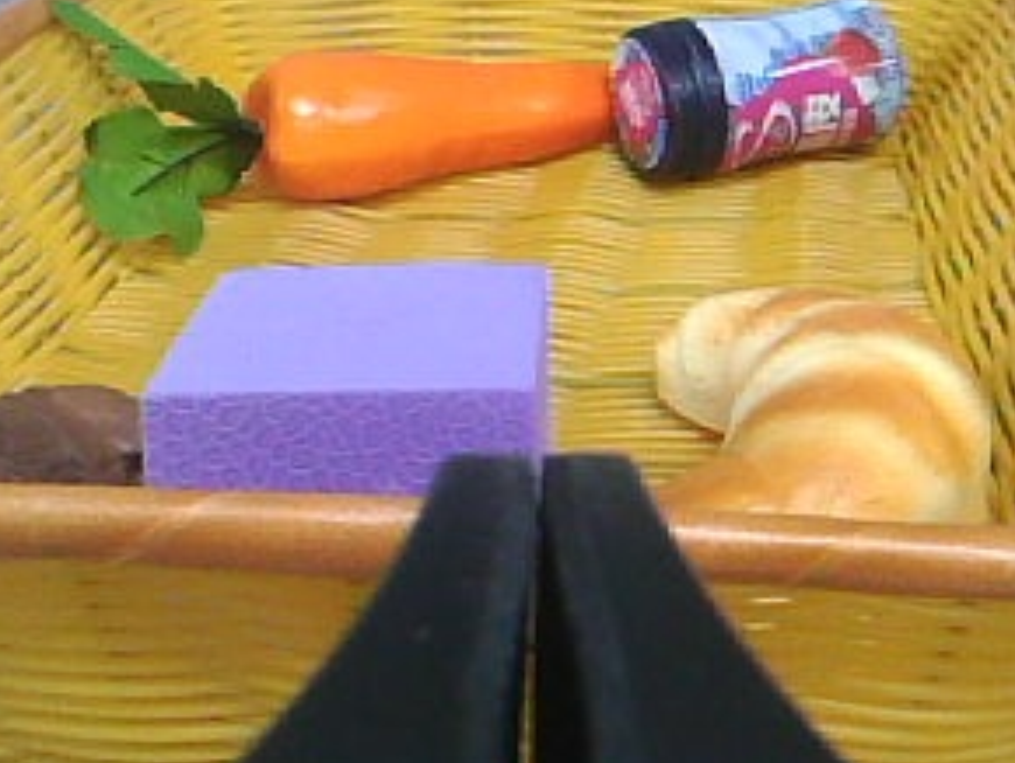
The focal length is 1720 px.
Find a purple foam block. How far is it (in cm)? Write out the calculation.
Location: (323, 379)
Opposite edges: (152, 378), (544, 378)
Apparent size = 544 − 152 = 392 px
True size ≈ 6.0 cm
Distance = focal length × true size / apparent size = 1720 × 6.0 / 392 = 26.3 cm
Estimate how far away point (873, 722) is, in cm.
24.0
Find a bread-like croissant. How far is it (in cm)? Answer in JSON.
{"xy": [845, 404], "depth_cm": 30.5}
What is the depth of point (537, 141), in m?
0.52
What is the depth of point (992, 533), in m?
0.21
